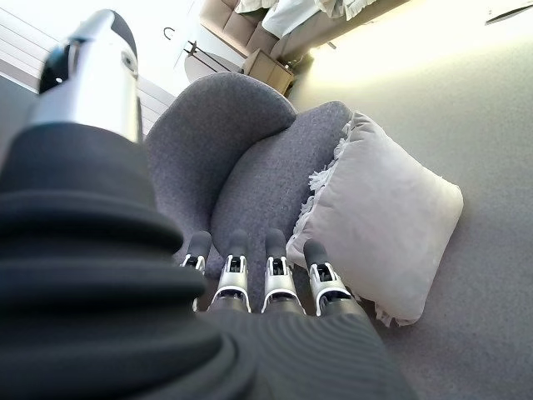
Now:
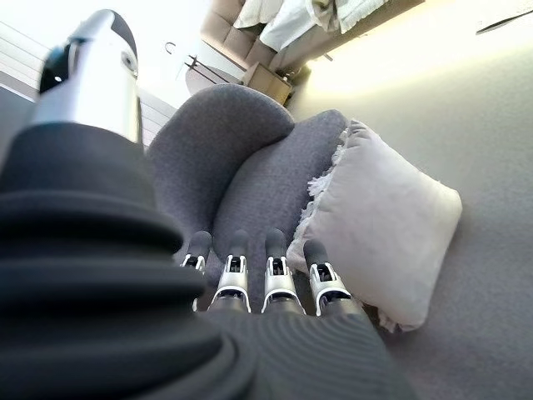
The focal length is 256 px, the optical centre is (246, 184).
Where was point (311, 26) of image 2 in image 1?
[314, 12]
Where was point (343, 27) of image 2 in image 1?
[348, 14]
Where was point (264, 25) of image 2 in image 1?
[266, 10]
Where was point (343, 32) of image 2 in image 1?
[348, 18]
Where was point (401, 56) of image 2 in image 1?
[407, 45]
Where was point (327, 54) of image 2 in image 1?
[331, 42]
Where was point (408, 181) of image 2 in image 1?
[411, 176]
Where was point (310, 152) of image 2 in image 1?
[311, 145]
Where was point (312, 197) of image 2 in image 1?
[313, 192]
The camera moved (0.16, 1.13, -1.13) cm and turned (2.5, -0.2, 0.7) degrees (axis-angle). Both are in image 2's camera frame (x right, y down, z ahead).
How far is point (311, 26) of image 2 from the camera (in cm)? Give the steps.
Match in image 1: (314, 12)
Lens distortion: small
Without the rotation = (314, 12) rotated by (-2.5, 0.2, -0.7) degrees = (311, 27)
Shift in y = 27 - 26 = 1 px, too small to triangulate
Depth ≈ 170.8 cm
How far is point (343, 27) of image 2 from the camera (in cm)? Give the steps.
Match in image 1: (348, 14)
Lens distortion: small
Without the rotation = (348, 14) rotated by (-2.5, 0.2, -0.7) degrees = (344, 28)
Shift in x = 344 - 343 = 1 px, too small to triangulate
Depth ≈ 130.8 cm
